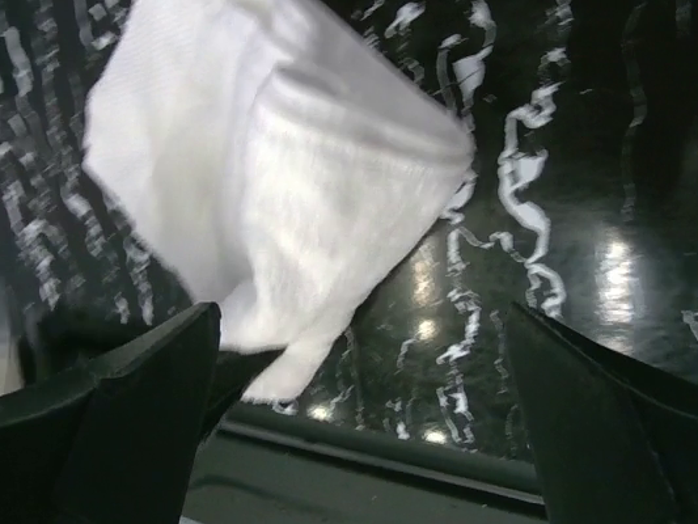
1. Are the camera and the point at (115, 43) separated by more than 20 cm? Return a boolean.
true
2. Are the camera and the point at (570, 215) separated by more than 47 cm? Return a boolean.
false
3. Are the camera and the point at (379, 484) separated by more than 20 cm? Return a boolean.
true
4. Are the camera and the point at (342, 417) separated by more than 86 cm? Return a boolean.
false
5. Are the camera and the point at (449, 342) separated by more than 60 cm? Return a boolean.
false
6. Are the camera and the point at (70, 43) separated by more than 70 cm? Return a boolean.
false
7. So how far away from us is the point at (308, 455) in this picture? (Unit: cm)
43.9 cm
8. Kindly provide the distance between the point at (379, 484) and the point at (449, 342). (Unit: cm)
14.8 cm
